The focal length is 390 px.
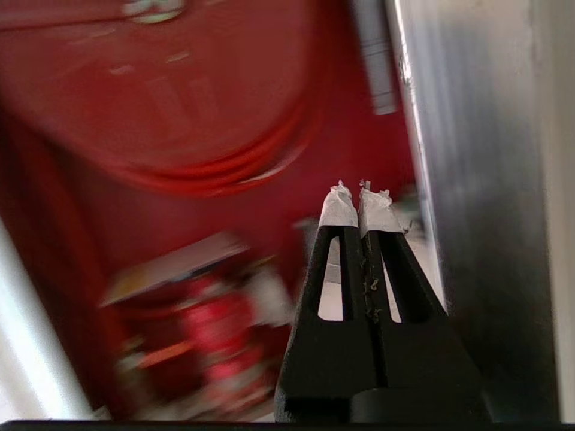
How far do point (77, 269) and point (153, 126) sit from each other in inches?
9.91

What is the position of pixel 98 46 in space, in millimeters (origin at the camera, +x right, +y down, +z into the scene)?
(-220, -198, 479)

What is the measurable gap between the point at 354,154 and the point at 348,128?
0.166 feet

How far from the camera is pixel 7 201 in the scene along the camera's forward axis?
512mm

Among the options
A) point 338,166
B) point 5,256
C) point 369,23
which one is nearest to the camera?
point 5,256

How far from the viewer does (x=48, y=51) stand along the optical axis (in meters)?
0.47

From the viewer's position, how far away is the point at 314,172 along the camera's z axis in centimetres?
72.6

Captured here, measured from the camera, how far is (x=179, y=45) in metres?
0.49

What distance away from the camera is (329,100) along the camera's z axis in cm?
67.4

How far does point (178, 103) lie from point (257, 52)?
12.1 centimetres

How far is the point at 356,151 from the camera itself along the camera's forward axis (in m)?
0.73

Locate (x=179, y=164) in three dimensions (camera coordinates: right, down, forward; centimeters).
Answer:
(-14.3, -6.9, 54.0)

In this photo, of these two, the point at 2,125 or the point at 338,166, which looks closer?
the point at 2,125

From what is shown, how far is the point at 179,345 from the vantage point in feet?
2.17

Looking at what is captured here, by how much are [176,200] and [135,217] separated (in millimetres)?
71

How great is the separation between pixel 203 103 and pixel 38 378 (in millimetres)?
402

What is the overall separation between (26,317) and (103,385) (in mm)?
169

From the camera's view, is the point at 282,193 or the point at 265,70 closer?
the point at 265,70

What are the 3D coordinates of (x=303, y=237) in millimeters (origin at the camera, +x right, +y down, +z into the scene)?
(32, 41, 746)

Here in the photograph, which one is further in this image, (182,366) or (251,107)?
(182,366)

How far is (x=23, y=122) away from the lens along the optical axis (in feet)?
1.76

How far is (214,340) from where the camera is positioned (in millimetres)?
632

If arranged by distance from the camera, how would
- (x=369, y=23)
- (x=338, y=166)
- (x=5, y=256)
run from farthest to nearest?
(x=338, y=166) > (x=369, y=23) > (x=5, y=256)
